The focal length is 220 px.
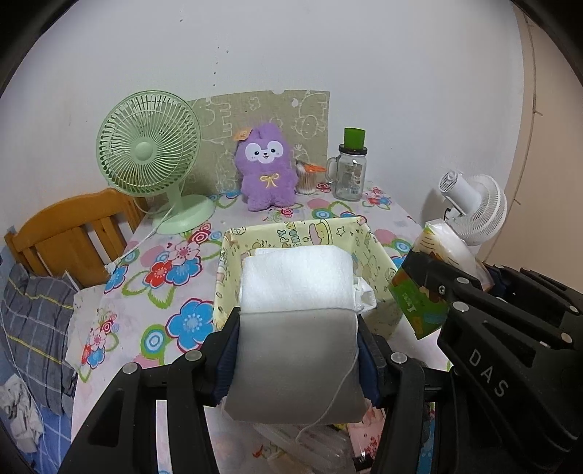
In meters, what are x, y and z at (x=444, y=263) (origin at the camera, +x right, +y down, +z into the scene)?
(0.081, 0.005, 0.101)

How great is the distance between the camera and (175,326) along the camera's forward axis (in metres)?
0.283

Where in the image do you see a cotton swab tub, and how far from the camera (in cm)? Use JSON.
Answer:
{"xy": [306, 179], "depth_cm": 56.3}

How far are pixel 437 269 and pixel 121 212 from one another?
77.3 cm

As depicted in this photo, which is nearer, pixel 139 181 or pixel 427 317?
pixel 427 317

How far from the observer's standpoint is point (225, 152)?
0.545 m

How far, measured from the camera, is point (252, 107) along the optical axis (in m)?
0.481

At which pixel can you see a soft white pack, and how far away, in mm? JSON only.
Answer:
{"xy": [297, 287], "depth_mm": 101}

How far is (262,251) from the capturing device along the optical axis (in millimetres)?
115

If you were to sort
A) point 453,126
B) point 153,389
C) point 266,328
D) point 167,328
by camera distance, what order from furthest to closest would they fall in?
point 453,126 > point 167,328 > point 266,328 > point 153,389

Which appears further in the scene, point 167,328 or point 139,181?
point 139,181

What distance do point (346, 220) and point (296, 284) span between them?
23.1 centimetres

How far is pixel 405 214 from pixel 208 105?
58.0 centimetres

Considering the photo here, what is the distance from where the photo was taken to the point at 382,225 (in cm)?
47.3

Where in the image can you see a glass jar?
[349, 168]

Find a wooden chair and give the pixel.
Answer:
(73, 233)

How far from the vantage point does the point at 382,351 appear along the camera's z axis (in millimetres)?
78

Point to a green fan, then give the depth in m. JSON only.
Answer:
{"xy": [149, 164], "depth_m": 0.318}

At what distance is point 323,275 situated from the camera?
10.1cm

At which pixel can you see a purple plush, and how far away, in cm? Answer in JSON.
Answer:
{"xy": [267, 168], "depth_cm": 48.7}

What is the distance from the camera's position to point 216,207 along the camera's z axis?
55.1 centimetres

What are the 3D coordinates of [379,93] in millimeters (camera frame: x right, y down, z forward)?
(251, -476, 498)
